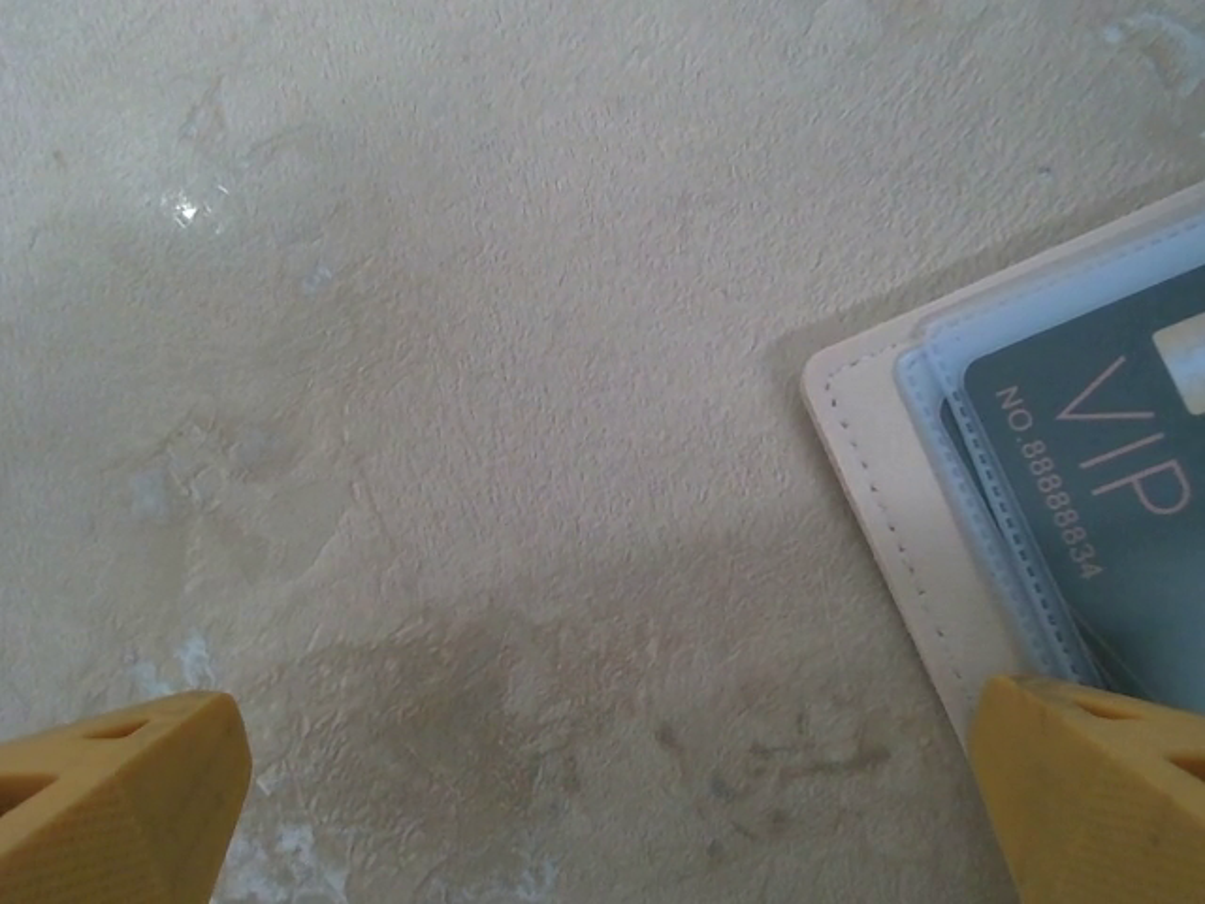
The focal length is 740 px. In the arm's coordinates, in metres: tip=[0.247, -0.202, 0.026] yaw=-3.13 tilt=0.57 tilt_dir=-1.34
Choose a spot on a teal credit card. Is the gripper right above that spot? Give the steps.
Teal credit card: at (1089, 405)
Going straight down, the gripper lands at: (612, 694)
Offset right in the picture: about 0.060 m
Offset up in the picture: about 0.039 m
Picture right, in the arm's axes = (cos(yaw), sin(yaw)) = (cos(-3.13), sin(-3.13)) = (-1.000, -0.012)
Picture up, in the arm's axes = (-sin(yaw), cos(yaw)) = (0.012, -1.000)
Move = offset right * picture right + offset up * picture up = 0.060 * (-1.000, -0.012) + 0.039 * (0.012, -1.000) = (-0.060, -0.040) m
Target = tip + move = (0.247, -0.202) + (-0.060, -0.040) = (0.187, -0.242) m
Length of the move = sqrt((-0.060)^2 + (-0.040)^2) = 0.072 m
Lined up (within 0.02 m)? 0.072 >= 0.02, so no
